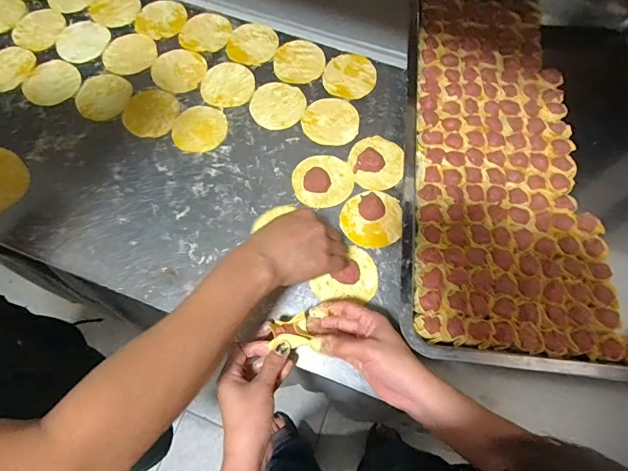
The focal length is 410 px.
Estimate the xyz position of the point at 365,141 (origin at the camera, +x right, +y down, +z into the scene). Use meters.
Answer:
(0.074, -0.135, 0.601)

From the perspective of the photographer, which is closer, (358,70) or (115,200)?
(115,200)

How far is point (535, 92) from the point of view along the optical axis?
61.0 centimetres

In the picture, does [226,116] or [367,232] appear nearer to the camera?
[367,232]

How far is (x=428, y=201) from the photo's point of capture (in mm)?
539

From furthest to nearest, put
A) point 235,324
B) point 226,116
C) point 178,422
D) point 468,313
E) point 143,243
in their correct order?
1. point 178,422
2. point 226,116
3. point 143,243
4. point 468,313
5. point 235,324

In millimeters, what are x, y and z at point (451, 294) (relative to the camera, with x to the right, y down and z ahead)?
(162, 70, 494)

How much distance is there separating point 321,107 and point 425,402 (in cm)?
43.0

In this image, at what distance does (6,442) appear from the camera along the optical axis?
0.239 m

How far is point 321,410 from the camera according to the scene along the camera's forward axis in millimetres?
1218

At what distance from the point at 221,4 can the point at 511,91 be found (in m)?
0.492

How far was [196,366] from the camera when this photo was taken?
329mm

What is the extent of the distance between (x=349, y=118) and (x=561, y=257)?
338mm

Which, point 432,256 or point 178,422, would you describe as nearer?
point 432,256

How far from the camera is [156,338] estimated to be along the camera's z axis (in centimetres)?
31.7

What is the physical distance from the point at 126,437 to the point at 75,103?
0.525 meters

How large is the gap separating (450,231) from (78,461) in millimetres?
442

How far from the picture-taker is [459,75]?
61.5 centimetres

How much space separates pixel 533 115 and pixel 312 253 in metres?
0.399

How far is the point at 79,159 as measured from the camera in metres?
0.571

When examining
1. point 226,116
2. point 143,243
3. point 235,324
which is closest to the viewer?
point 235,324

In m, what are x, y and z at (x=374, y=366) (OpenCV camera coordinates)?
(0.058, 0.126, 0.399)

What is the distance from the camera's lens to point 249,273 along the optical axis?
1.256 feet
